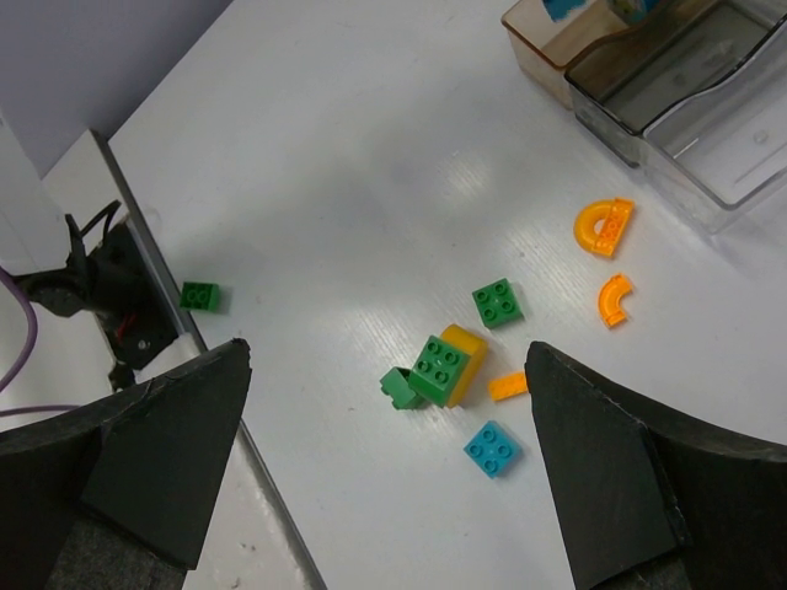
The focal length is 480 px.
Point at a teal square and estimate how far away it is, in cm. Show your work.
Pixel: (491, 449)
Edge pixels: (477, 433), (510, 466)
Apparent size = sqrt((510 - 477)^2 + (466 - 433)^2) = 47 px
Actual size: about 3.5 cm
Distance from the camera = focal length * actual size / apparent size = 480 * 3.5 / 47 = 35.7 cm
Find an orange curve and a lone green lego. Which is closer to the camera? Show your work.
Orange curve: at (612, 299), depth: about 37.5 cm
Lone green lego: at (199, 295), depth: about 53.2 cm
Comparison: 37.5 < 53.2
Closer: orange curve
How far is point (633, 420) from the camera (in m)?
0.084
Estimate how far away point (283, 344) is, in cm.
49.8
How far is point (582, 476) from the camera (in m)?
0.102
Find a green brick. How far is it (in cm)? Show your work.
Pixel: (497, 302)
Edge pixels: (489, 285), (506, 324)
Apparent size = sqrt((506 - 489)^2 + (324 - 285)^2) = 43 px
Actual size: about 3.5 cm
Distance from the camera = focal length * actual size / apparent size = 480 * 3.5 / 43 = 39.1 cm
